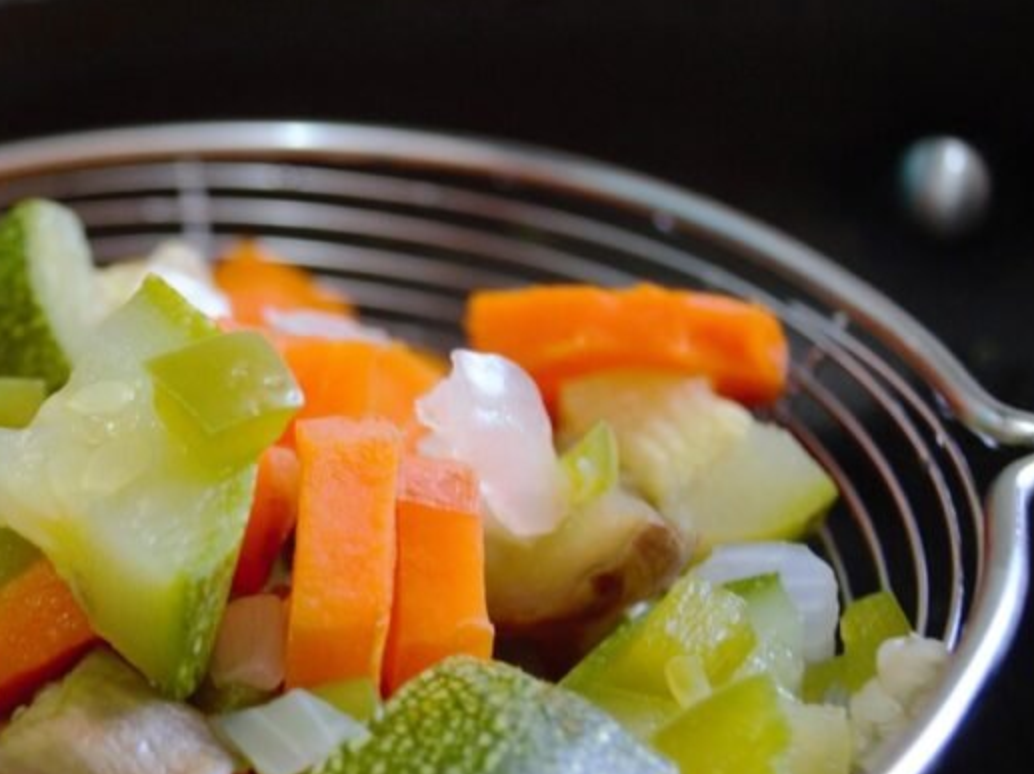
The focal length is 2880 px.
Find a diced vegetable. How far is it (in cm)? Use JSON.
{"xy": [127, 495], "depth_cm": 22.9}
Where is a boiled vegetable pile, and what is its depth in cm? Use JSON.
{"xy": [115, 681], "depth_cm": 22.9}
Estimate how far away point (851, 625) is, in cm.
25.1
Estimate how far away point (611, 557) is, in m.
0.246
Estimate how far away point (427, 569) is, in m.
0.238
